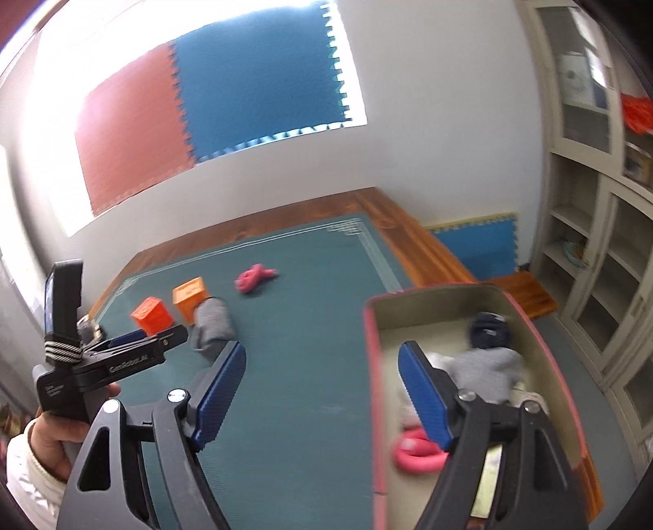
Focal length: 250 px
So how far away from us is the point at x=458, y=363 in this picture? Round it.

Somewhere near 21 centimeters.

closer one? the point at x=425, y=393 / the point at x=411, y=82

It looks like the point at x=425, y=393 is nearer.

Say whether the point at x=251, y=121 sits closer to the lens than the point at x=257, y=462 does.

no

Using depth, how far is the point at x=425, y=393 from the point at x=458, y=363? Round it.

I get 17 centimeters.

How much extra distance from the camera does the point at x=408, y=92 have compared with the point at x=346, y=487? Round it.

About 48 centimeters.

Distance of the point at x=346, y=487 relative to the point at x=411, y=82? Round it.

About 102 centimeters apart.

